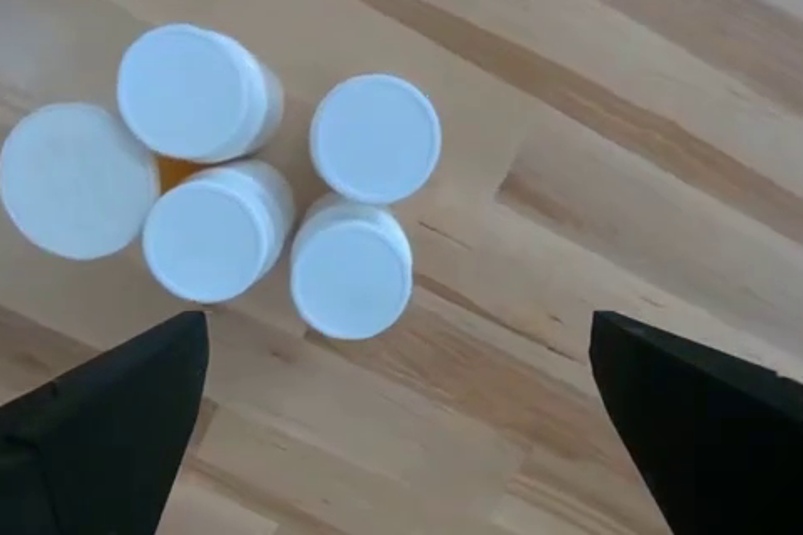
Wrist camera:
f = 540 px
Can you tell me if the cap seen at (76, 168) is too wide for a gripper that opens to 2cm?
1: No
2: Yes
2
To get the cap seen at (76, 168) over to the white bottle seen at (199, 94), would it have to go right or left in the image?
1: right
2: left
1
